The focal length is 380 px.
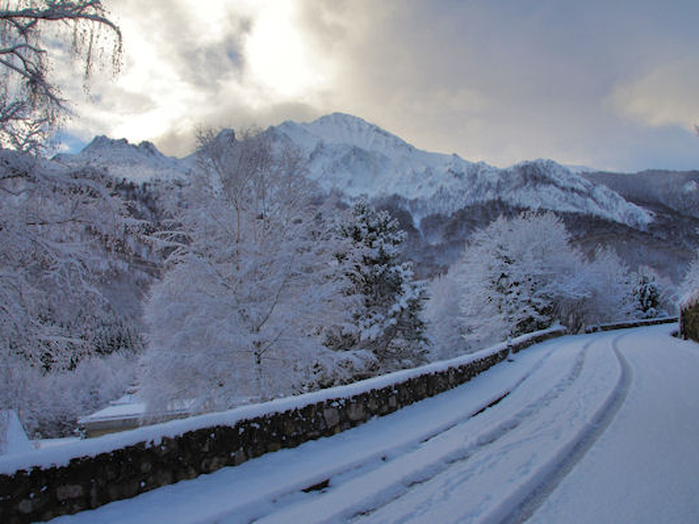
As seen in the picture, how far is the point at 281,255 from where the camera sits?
31.8 ft

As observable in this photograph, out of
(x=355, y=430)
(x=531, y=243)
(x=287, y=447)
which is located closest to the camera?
(x=287, y=447)

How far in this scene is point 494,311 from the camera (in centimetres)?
3134

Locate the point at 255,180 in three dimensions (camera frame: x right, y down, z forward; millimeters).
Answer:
(-2588, -2257, 10653)

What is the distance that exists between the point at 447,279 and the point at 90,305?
5011 cm

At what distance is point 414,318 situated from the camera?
2014cm

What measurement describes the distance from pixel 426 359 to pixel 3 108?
69.0 feet

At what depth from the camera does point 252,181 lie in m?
10.7

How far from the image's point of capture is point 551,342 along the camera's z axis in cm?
2403

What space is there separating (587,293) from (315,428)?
31.1 meters

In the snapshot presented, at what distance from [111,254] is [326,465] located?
4.83m

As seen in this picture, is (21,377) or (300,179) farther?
(300,179)

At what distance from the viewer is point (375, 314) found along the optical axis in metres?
18.1

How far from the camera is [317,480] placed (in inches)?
183

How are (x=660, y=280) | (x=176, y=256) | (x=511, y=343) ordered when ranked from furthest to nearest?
(x=660, y=280), (x=511, y=343), (x=176, y=256)

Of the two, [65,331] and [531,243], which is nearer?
[65,331]

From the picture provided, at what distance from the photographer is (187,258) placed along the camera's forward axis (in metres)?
9.42

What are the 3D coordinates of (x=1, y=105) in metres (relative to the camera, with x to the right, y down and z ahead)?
(-4.83, -2.18, 5.45)

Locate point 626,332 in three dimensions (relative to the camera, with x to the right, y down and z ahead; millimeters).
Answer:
(19983, 5112, 27137)

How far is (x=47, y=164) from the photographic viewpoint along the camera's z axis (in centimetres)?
582

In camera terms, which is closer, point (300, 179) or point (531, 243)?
point (300, 179)

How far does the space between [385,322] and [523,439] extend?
12.7 m

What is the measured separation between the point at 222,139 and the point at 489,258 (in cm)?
2547
